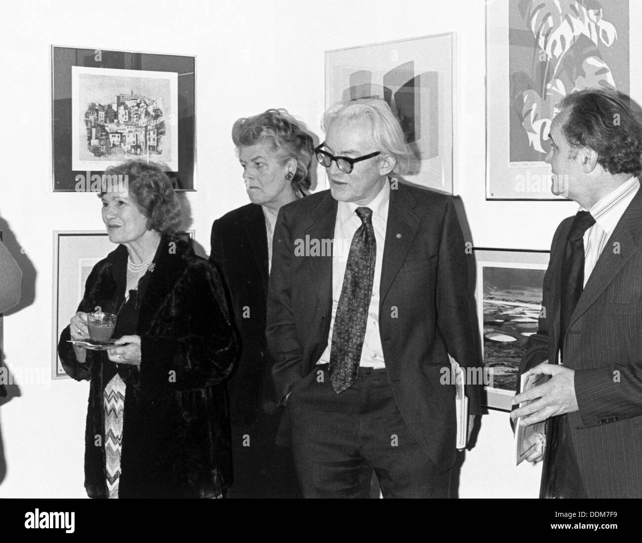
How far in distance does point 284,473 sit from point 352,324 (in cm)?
113

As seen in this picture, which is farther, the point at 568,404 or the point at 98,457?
the point at 98,457

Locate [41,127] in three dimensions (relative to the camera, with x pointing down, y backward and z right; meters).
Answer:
(-0.69, -3.85, -1.33)

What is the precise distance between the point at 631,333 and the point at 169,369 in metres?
1.62

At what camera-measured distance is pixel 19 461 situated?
3.86 m

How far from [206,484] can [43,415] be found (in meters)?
1.22

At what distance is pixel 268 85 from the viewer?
4.55 meters

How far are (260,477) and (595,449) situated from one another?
1660 mm

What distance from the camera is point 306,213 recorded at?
2.87 meters

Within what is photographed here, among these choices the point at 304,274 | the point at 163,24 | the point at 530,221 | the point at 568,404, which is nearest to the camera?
the point at 568,404

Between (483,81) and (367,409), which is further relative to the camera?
(483,81)

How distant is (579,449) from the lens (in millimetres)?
2299

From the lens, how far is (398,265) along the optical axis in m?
2.64

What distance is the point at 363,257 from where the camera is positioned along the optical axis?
8.80 feet

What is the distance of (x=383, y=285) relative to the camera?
8.63 ft

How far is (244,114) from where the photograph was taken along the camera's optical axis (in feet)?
14.7

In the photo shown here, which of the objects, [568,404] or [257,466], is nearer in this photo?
[568,404]

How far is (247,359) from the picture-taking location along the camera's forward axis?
3.44 meters

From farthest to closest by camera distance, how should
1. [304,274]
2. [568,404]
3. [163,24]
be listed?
[163,24] > [304,274] > [568,404]

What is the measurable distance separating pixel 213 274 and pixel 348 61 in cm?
154

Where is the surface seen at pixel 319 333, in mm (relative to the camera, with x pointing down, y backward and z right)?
(207, -2695, -4)

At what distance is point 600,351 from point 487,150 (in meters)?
1.43

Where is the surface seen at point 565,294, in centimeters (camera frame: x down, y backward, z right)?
(7, -239, 72)
